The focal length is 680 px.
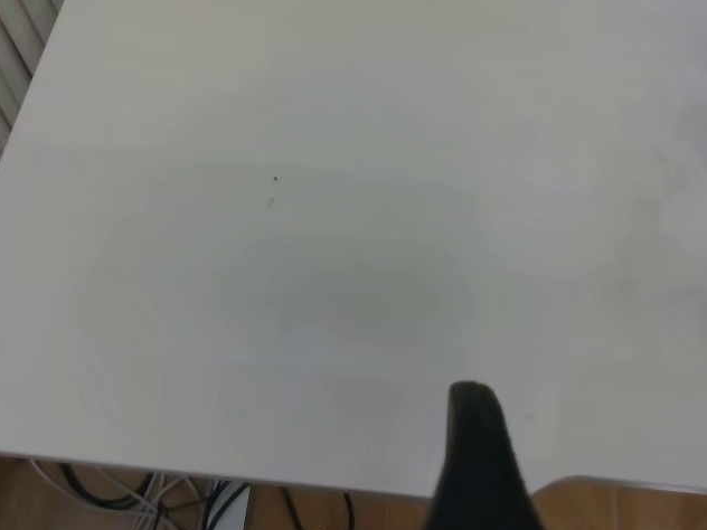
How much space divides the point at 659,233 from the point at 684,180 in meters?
0.06

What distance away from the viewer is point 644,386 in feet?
1.58

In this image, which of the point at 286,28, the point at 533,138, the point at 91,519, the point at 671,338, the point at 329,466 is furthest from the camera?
the point at 91,519

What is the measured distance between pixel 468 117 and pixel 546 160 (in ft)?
0.25

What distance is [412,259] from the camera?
20.68 inches

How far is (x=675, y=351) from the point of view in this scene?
1.623 feet

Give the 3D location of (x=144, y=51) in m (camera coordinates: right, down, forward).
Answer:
(-0.183, -0.187, 0.612)

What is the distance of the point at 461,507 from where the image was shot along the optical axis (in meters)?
0.09

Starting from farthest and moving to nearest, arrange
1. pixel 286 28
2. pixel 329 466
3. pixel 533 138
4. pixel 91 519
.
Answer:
pixel 91 519 > pixel 286 28 > pixel 533 138 > pixel 329 466

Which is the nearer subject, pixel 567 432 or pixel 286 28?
pixel 567 432

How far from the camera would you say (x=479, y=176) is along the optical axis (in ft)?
1.83

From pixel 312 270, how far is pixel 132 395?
15.5 centimetres

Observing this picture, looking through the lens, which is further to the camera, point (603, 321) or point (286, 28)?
point (286, 28)

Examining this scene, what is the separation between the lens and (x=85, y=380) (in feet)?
1.58

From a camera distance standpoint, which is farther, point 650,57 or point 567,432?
point 650,57

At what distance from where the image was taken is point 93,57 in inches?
23.96

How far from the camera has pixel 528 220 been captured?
0.54 meters

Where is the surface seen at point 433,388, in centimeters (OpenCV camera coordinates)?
(5.6, 8.7, 47.8)

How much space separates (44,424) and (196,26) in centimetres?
36.5

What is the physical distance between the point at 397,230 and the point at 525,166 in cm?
12.2

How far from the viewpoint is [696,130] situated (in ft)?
1.90

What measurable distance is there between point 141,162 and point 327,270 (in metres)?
0.18

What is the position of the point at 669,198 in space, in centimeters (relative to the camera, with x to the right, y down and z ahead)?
(25.3, -5.3, 55.0)
